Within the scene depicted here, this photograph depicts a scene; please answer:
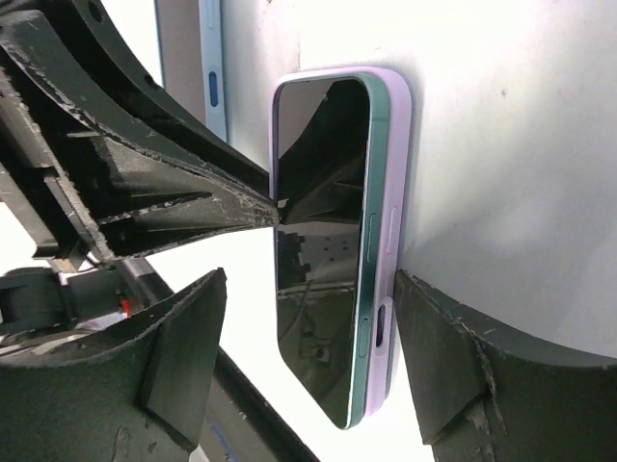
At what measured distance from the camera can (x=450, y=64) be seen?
0.389 ft

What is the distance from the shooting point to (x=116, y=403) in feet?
0.22

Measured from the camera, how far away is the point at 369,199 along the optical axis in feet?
0.44

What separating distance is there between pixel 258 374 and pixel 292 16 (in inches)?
8.81

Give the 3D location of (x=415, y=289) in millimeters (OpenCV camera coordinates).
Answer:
(32, 18, 119)

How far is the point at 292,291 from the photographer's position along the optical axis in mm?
184

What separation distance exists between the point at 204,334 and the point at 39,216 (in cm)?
9.0

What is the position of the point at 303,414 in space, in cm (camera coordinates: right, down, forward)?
(-0.6, 11.2, 23.1)

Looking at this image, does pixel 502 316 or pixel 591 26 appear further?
pixel 502 316

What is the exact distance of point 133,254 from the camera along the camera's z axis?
0.17 meters

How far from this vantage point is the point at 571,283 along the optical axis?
0.10 metres

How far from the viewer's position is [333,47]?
15.4 cm

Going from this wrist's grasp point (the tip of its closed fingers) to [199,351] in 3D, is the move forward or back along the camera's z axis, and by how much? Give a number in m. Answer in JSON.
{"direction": "back", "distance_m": 0.037}

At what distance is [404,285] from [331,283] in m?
0.04

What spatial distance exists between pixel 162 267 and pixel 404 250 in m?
0.31

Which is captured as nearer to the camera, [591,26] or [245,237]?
[591,26]

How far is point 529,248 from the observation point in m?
0.11

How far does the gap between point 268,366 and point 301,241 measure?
0.12 metres

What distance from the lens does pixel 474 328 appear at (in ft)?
0.28

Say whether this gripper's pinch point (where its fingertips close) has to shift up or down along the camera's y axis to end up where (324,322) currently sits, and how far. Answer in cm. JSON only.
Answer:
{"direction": "down", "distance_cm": 2.3}

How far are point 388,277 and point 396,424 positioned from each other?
73mm

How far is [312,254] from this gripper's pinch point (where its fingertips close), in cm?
1.7

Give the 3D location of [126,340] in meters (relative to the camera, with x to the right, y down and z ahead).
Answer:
(-0.040, 0.023, 0.080)

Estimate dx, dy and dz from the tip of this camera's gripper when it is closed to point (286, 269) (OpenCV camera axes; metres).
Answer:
(-0.012, 0.001, 0.036)

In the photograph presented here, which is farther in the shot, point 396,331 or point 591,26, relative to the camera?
point 396,331

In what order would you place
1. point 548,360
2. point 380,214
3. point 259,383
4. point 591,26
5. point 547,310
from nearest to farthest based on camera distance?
point 548,360
point 591,26
point 547,310
point 380,214
point 259,383

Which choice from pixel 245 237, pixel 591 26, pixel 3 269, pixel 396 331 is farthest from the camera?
pixel 3 269
